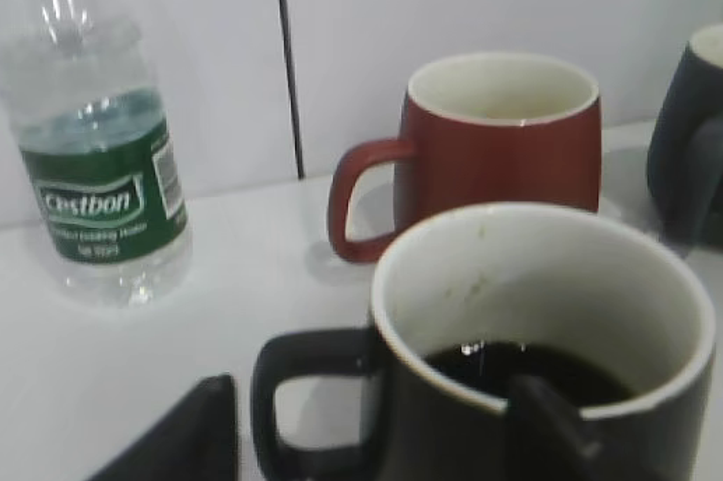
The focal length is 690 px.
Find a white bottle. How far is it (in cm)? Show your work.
Pixel: (74, 74)
Edge pixels: (14, 133), (156, 90)
Apparent span = sqrt((156 - 14)**2 + (133 - 90)**2) = 148 px
True span ~ 5.6 cm
Distance = focal length * true span / apparent span = 690 * 5.6 / 148 = 26.1 cm
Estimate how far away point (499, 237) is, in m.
0.203
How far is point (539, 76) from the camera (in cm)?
30.9
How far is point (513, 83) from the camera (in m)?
0.317
